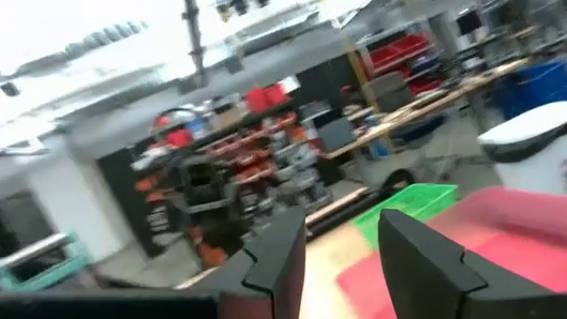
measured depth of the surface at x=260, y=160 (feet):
8.2
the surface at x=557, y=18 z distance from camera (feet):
15.4
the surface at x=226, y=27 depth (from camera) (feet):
14.8
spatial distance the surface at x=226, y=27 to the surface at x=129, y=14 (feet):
3.7
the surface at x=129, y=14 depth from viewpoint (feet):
13.0
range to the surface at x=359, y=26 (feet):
15.8
